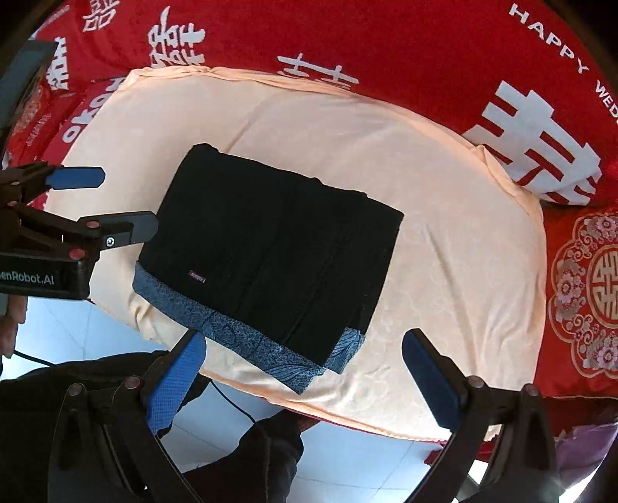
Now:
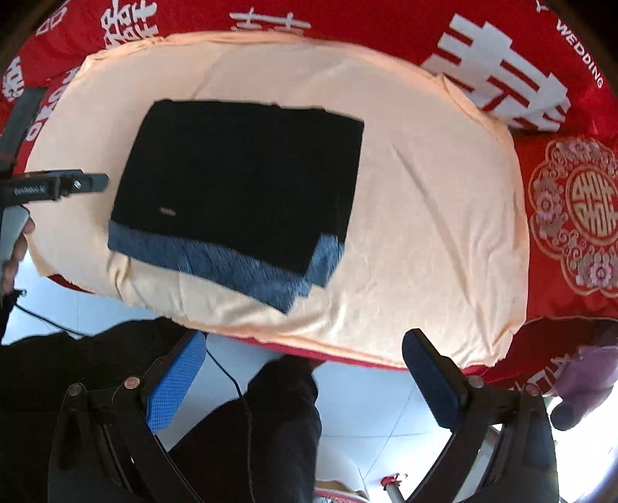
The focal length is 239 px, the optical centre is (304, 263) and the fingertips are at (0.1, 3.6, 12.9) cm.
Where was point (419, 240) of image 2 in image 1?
[438, 327]
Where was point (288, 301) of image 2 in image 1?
[304, 385]
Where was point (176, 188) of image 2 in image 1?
[208, 253]
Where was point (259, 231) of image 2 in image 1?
[286, 318]
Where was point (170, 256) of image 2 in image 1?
[196, 321]
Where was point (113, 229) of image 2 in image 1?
[140, 273]
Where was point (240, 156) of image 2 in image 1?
[275, 232]
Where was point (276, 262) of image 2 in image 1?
[299, 350]
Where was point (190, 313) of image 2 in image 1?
[206, 363]
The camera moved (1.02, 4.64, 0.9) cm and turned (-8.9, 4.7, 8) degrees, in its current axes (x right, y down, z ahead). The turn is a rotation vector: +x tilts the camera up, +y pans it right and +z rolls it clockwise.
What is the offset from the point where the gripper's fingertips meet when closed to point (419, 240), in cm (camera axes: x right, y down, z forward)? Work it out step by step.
In image 1: (438, 327)
Lens distortion: too large to triangulate
Estimated depth ≈ 27.7 cm
Right of the camera ≈ 14.6 cm
Down from the camera ≈ -2.9 cm
From the fingertips = (right, down, depth) - fingertips = (14.6, -2.9, 27.7) - (0.1, 3.6, 12.9) = (14.5, -6.5, 14.8) cm
Between the fingers? no
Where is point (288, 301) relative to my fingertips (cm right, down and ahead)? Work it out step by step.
In image 1: (304, 385)
Lens distortion: too large to triangulate
Estimated depth ≈ 20.8 cm
Right of the camera = (x - centre x) * depth / focal length = (288 - 304) * 20.8 / 239 = -1.4 cm
Down from the camera = (y - centre y) * depth / focal length = (301 - 263) * 20.8 / 239 = 3.3 cm
From the fingertips = (right, down, depth) - fingertips = (-1.4, 3.3, 20.8) - (0.1, 3.6, 12.9) = (-1.5, -0.3, 7.9) cm
Between the fingers? no
